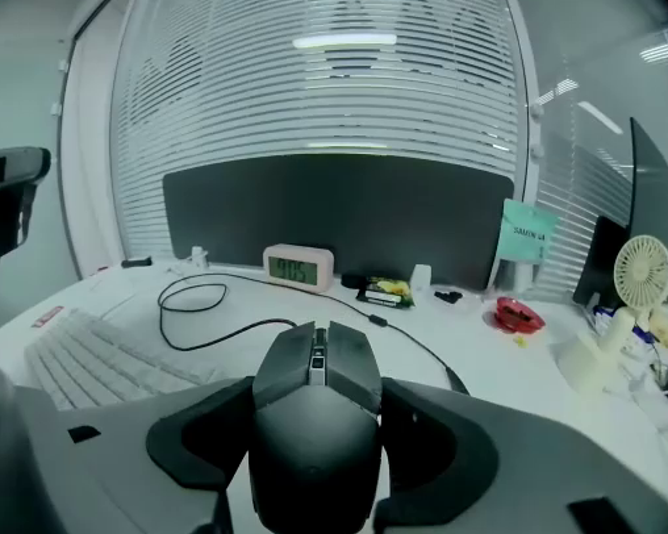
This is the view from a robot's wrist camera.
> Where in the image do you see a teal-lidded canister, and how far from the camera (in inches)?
I don't see any teal-lidded canister in this image.
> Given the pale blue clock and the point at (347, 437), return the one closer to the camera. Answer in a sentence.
I can't see the pale blue clock here.
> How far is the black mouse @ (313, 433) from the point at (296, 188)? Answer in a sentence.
I get 15.1 inches.
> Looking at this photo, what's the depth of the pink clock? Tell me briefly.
Roughly 14.3 inches.
